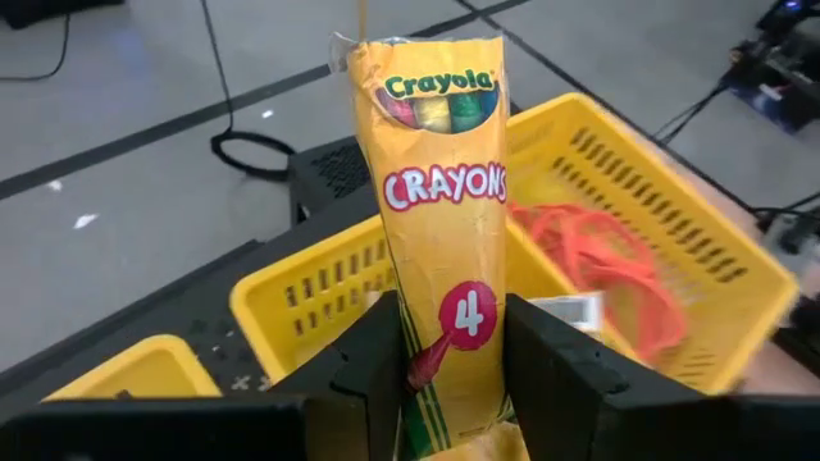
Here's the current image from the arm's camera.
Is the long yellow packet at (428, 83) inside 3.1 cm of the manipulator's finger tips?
nope
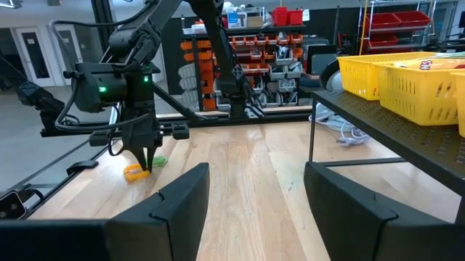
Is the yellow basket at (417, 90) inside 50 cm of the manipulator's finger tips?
yep
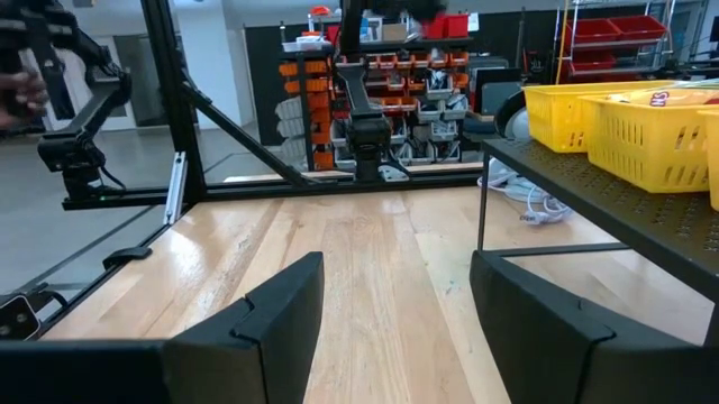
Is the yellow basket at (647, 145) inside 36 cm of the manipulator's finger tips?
yep
